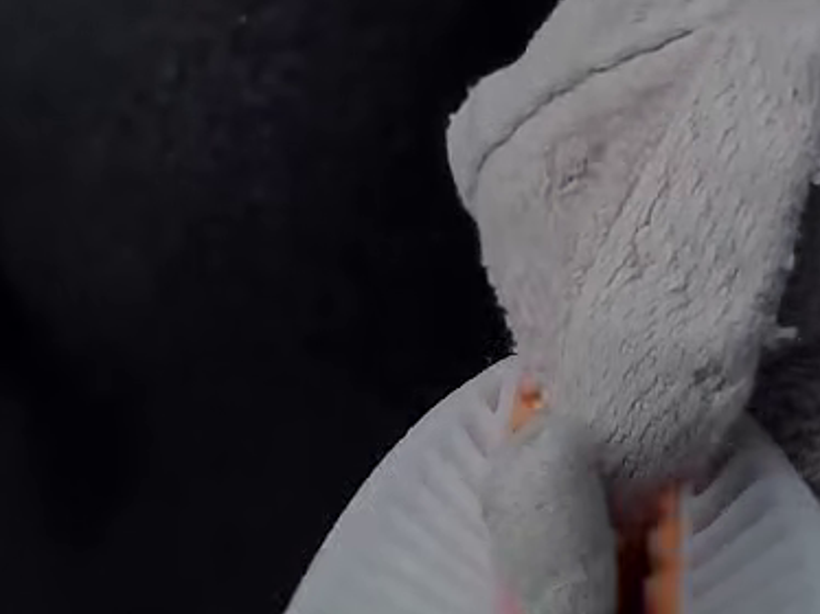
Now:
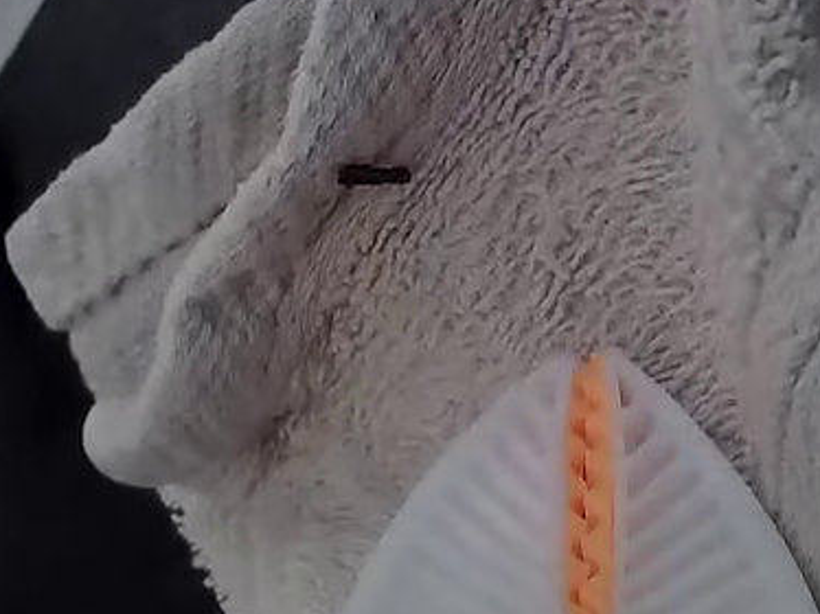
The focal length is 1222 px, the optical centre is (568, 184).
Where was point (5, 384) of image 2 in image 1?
[5, 427]
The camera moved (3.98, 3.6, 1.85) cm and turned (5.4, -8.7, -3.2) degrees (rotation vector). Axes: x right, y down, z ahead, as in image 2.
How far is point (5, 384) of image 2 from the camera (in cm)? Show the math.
Same point in image 1: (5, 427)
Lens distortion: too large to triangulate
Depth ≈ 30.5 cm
